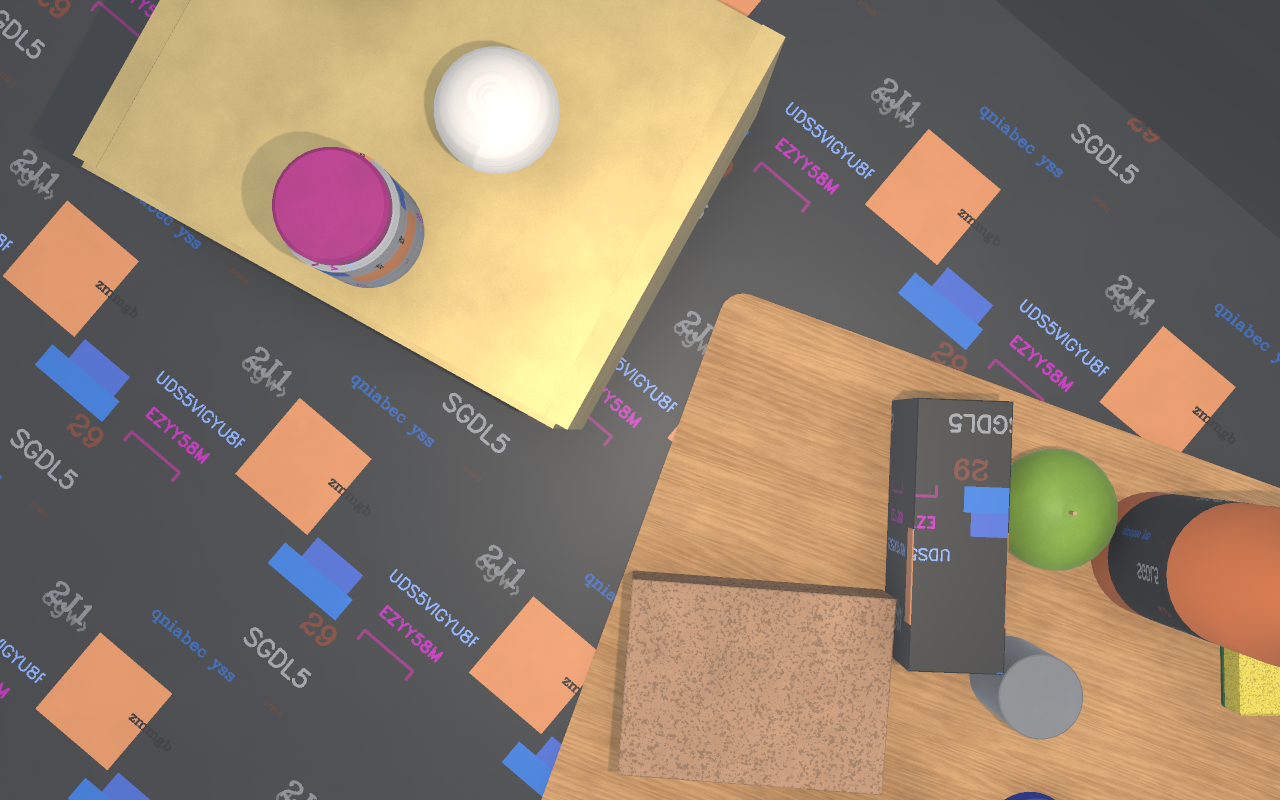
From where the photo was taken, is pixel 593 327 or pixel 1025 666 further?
pixel 1025 666

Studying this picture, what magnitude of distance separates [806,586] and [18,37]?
0.681 m

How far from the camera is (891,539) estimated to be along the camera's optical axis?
3.445ft

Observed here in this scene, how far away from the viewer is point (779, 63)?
1.078m

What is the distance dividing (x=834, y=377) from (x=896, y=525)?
0.115m

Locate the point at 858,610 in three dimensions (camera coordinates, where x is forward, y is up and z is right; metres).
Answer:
(1.006, -0.140, 0.145)

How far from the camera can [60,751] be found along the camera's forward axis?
1070mm

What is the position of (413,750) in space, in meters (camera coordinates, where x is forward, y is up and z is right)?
(1.070, -0.248, -0.160)

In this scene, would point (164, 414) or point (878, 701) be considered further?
point (164, 414)

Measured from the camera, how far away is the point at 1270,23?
1.009 metres

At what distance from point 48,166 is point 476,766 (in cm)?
52.4

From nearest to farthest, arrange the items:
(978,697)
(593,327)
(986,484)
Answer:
(593,327), (986,484), (978,697)

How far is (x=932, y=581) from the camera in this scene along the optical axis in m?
0.969

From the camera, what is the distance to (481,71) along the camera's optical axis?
79.6cm

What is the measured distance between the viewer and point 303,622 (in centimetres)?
107.1

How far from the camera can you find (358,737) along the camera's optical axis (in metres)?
1.070

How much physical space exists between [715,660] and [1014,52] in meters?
0.479
